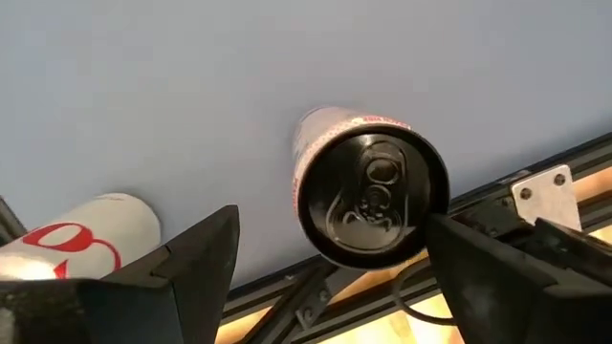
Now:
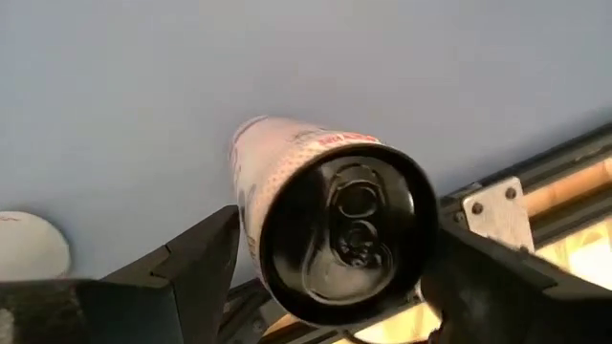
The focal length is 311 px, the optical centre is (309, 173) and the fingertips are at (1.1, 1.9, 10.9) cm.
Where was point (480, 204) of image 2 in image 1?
[529, 190]
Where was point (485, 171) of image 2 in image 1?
[533, 160]
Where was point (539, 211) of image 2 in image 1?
[588, 197]
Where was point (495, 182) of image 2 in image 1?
[544, 168]
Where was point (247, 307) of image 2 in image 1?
[313, 279]
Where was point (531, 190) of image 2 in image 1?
[580, 177]
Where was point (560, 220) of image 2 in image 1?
[609, 206]
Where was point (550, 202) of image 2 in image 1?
[599, 189]
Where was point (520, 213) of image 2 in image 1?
[569, 199]
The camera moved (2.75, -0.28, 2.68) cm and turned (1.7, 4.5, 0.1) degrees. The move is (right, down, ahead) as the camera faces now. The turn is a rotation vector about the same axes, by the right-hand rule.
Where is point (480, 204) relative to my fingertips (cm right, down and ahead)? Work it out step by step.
In image 1: (529, 190)
Lens distortion: small
With the camera's turn undone = (529, 190) rotated by (-1.7, -4.5, -0.1) degrees = (495, 198)
Parallax in x = 495 - 480 = 15 px
Pixels from centre = 495 - 309 = 186 px
Depth = (focal length * move right - pixels from centre * move ahead) / parallax = (311 * 2.75 - 186 * 2.68) / 15 = (855.25 - 498.48) / 15 = 356.77 / 15 = 23.8 cm
Right of the camera = (x - centre x) * depth / focal length = (480 - 309) * 23.8 / 311 = 13.1 cm
Down from the camera = (y - centre y) * depth / focal length = (204 - 173) * 23.8 / 311 = 2.4 cm
From the fingertips = (right, down, depth) - fingertips = (13.1, 2.4, 23.8) - (1.1, 1.9, 10.9) = (12.0, 0.5, 12.9) cm
Between the fingers? no
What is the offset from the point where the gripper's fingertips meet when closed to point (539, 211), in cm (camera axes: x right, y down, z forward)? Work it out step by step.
In image 1: (588, 197)
Lens distortion: small
With the camera's turn undone = (588, 197) rotated by (-1.7, -4.5, -0.1) degrees = (547, 204)
Parallax in x = 547 - 539 = 8 px, too small to triangulate
Depth ~ 25.3 cm
Right of the camera ~ 19.0 cm
Down from the camera ~ 3.1 cm
From the fingertips = (right, down, depth) - fingertips = (19.0, 3.1, 25.3) - (1.1, 1.9, 10.9) = (17.9, 1.2, 14.4) cm
Between the fingers? no
